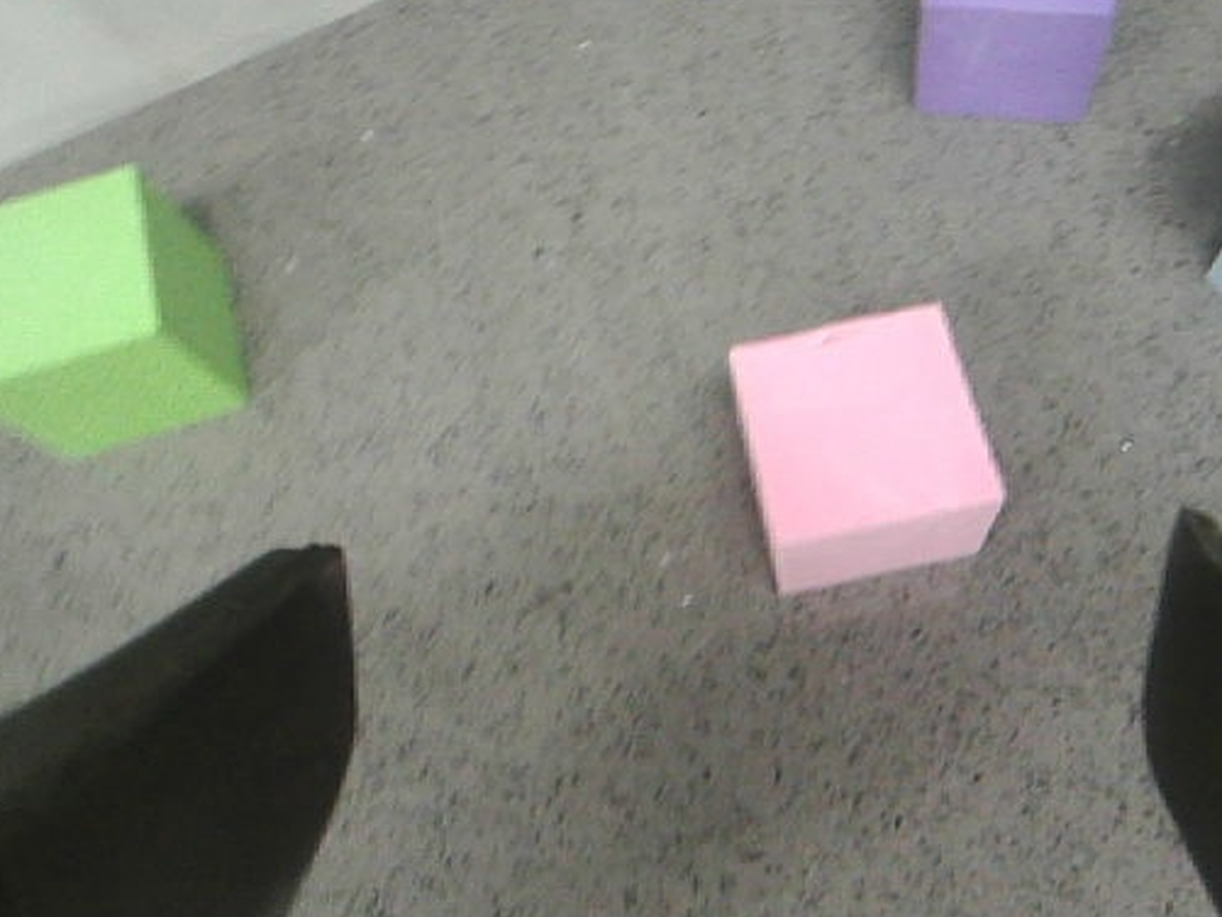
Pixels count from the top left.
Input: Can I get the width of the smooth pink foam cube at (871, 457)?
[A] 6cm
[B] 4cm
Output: A
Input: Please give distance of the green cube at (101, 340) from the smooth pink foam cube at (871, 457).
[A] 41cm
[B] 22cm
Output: B
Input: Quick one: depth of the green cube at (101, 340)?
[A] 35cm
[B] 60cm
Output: A
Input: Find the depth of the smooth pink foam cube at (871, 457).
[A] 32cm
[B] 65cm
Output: A
